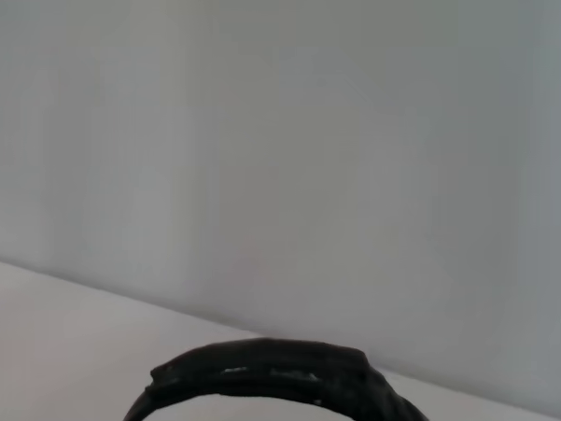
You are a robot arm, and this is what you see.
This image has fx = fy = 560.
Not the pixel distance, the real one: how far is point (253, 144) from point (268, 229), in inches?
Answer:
2.9in
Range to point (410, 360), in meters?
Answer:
0.454m
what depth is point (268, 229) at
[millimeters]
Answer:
476mm
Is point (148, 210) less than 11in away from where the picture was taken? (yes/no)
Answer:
no
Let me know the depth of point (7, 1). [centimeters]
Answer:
53.4cm
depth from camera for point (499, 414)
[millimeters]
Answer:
416mm
